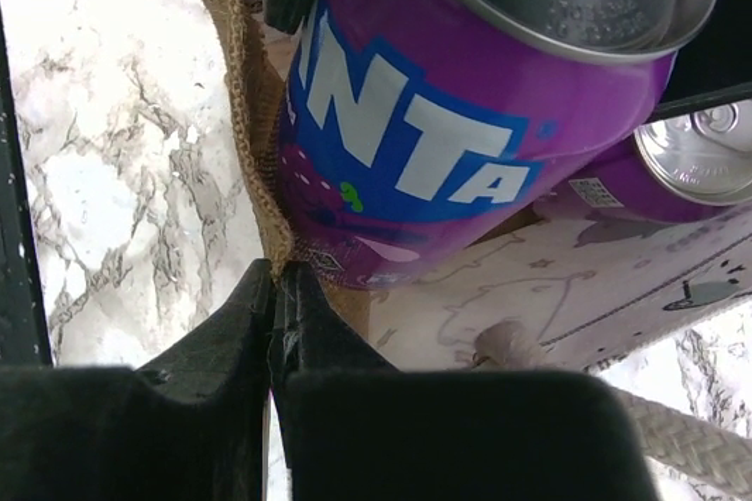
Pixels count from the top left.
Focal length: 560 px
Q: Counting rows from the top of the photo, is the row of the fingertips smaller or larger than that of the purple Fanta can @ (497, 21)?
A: Larger
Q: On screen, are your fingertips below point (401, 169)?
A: Yes
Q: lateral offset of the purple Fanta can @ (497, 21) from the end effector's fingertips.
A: Right by 3.3 centimetres
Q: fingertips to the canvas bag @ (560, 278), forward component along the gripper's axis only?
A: 2.8 centimetres
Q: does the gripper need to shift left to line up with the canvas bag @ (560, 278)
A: No
